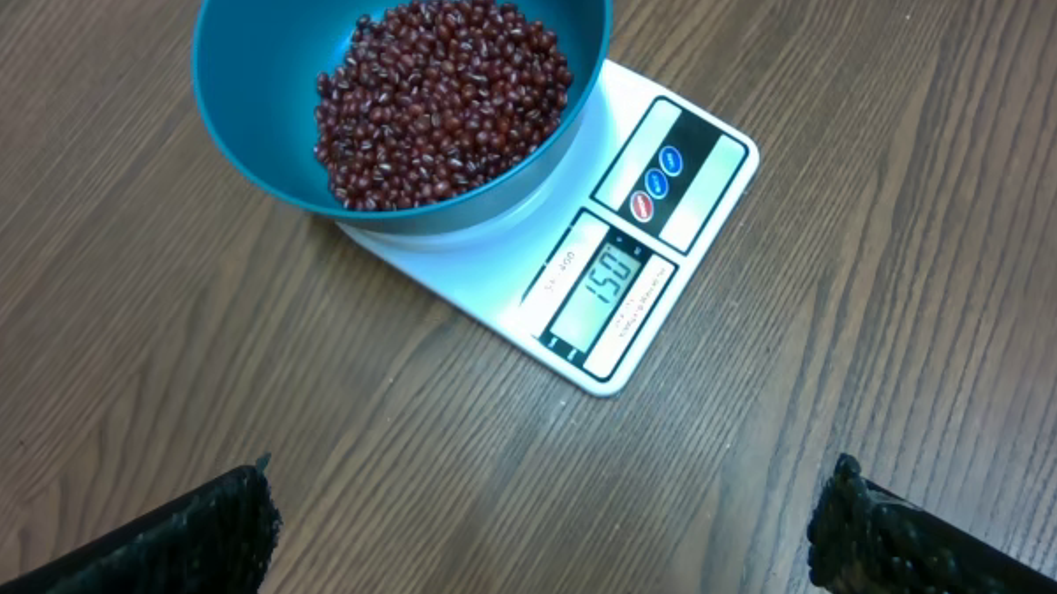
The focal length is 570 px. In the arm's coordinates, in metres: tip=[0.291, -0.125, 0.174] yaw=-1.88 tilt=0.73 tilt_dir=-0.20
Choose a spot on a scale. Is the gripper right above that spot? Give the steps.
Scale: pixel (566, 272)
Spot straight below the gripper: (591, 473)
Offset right in the picture ~ -0.010 m
Offset up in the picture ~ 0.093 m
Picture right, in the arm's axes = (cos(yaw), sin(yaw)) = (cos(-1.88), sin(-1.88)) = (-0.304, -0.953)
Picture up, in the arm's axes = (-sin(yaw), cos(yaw)) = (0.953, -0.304)
Move = offset right * picture right + offset up * picture up = -0.010 * (-0.304, -0.953) + 0.093 * (0.953, -0.304) = (0.092, -0.019) m
Target = tip + move = (0.291, -0.125) + (0.092, -0.019) = (0.383, -0.144) m
Distance to move = sqrt(0.092**2 + (-0.019)**2) = 0.094 m
Lined up (within 0.02 m)? 0.094 >= 0.02, so no
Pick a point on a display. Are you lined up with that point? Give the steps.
Display: pixel (594, 298)
Spot straight below the gripper: (591, 473)
Offset right in the picture ~ 0.003 m
Offset up in the picture ~ 0.081 m
Picture right, in the arm's axes = (cos(yaw), sin(yaw)) = (cos(-1.88), sin(-1.88)) = (-0.304, -0.953)
Picture up, in the arm's axes = (-sin(yaw), cos(yaw)) = (0.953, -0.304)
Move = offset right * picture right + offset up * picture up = 0.003 * (-0.304, -0.953) + 0.081 * (0.953, -0.304) = (0.076, -0.027) m
Target = tip + move = (0.291, -0.125) + (0.076, -0.027) = (0.367, -0.152) m
Distance to move = sqrt(0.076**2 + (-0.027)**2) = 0.081 m
Lined up (within 0.02 m)? 0.081 >= 0.02, so no
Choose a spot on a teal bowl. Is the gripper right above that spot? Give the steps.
Teal bowl: pixel (273, 32)
Spot straight below the gripper: (591, 473)
Offset right in the picture ~ -0.140 m
Offset up in the picture ~ 0.194 m
Picture right, in the arm's axes = (cos(yaw), sin(yaw)) = (cos(-1.88), sin(-1.88)) = (-0.304, -0.953)
Picture up, in the arm's axes = (-sin(yaw), cos(yaw)) = (0.953, -0.304)
Move = offset right * picture right + offset up * picture up = -0.140 * (-0.304, -0.953) + 0.194 * (0.953, -0.304) = (0.227, 0.074) m
Target = tip + move = (0.291, -0.125) + (0.227, 0.074) = (0.518, -0.051) m
Distance to move = sqrt(0.227**2 + 0.074**2) = 0.239 m
Lined up (within 0.02 m)? 0.239 >= 0.02, so no
